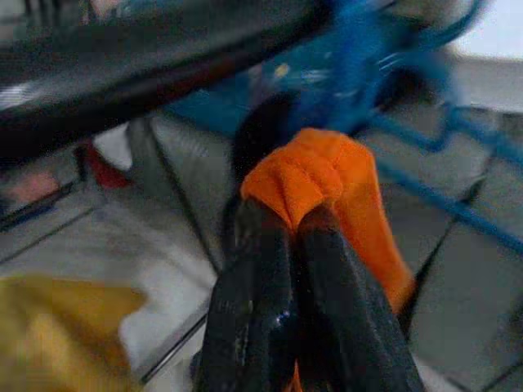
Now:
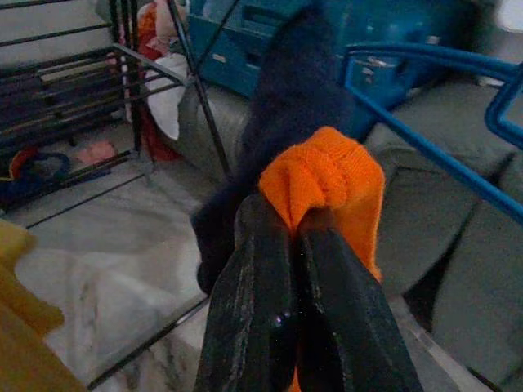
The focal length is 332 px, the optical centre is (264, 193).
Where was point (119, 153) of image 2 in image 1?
[62, 185]
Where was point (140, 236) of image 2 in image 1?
[95, 279]
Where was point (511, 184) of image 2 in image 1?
[481, 206]
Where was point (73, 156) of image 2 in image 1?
[9, 193]
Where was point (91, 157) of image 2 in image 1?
[30, 192]
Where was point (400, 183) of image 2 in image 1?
hidden
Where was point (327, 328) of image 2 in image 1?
on the gripper
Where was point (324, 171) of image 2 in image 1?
moved
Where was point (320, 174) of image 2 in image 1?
moved
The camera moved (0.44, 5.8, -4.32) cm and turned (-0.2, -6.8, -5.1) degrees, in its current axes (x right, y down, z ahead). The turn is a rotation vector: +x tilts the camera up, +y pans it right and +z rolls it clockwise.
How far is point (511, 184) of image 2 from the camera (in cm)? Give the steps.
Match in image 1: (481, 206)
Lens distortion: small
With the camera's turn undone = (481, 206) rotated by (0.2, 6.8, 5.1) degrees = (540, 229)
Shift in y = 229 - 184 = 45 px
Pixels from centre = 229 - 193 = 36 px
Depth = (focal length * move down - pixels from centre * move ahead) / shift = (332 * 5.8 - 36 * (-4.32)) / 45 = (1925.6 - (-155.52)) / 45 = 2081.12 / 45 = 46.2 cm
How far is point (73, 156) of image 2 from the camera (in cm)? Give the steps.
Match in image 1: (9, 193)
Lens distortion: small
With the camera's turn undone = (9, 193) rotated by (0.2, 6.8, 5.1) degrees = (68, 173)
Shift in y = 173 - 156 = 17 px
Pixels from centre = 173 - 193 = -20 px
Depth = (focal length * move down - pixels from centre * move ahead) / shift = (332 * 5.8 - (-20) * (-4.32)) / 17 = (1925.6 - 86.4) / 17 = 1839.2 / 17 = 108.2 cm
